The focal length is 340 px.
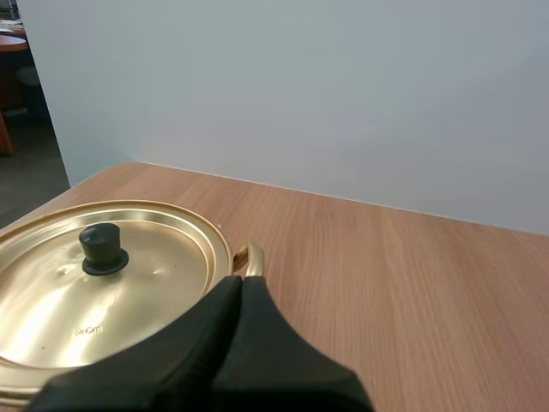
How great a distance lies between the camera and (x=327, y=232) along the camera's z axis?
0.41 meters

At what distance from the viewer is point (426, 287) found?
13.53 inches

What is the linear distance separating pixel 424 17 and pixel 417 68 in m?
0.05

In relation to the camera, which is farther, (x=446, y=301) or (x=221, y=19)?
(x=221, y=19)

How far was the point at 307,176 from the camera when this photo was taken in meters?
0.49

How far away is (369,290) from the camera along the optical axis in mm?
330

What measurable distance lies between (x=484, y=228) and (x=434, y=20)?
28.0 centimetres

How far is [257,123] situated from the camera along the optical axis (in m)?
0.47

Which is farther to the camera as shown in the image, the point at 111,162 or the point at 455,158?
the point at 111,162

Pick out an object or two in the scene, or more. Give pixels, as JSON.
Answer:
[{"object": "round brass-coloured metal pot", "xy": [111, 296]}]

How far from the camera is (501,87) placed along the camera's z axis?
1.271 feet

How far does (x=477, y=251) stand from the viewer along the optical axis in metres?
0.41

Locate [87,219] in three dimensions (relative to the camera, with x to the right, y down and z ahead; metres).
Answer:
(-0.148, 0.011, 0.254)

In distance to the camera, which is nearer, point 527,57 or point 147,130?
point 527,57

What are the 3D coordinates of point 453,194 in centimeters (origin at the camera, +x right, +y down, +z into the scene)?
(24.2, -1.5, 46.5)

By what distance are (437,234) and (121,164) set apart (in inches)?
18.75

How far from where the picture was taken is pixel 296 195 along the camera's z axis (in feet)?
1.60

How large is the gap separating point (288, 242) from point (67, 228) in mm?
221
